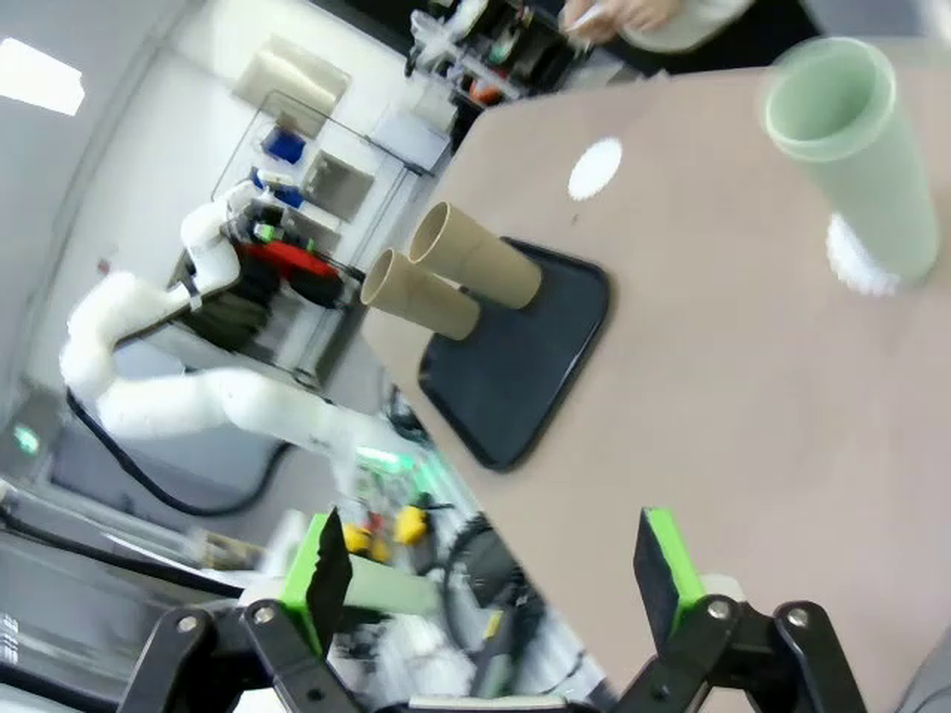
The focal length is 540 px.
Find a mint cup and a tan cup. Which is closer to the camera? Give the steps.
Mint cup: pixel (834, 112), depth ≈ 26.1 cm
Tan cup: pixel (450, 245), depth ≈ 60.1 cm
Comparison: 26.1 < 60.1
Closer: mint cup
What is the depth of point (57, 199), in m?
2.831
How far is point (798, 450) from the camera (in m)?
0.338
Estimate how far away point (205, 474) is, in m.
4.071
